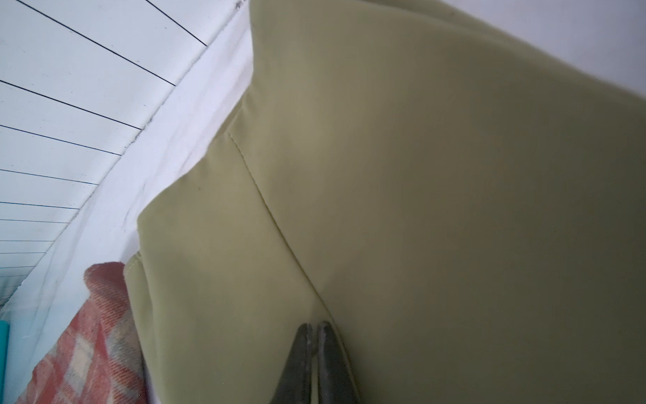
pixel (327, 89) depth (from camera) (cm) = 11.4
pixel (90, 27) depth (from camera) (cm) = 18.1
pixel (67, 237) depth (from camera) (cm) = 33.8
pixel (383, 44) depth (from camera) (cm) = 10.6
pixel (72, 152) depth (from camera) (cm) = 26.2
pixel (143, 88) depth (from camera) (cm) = 22.8
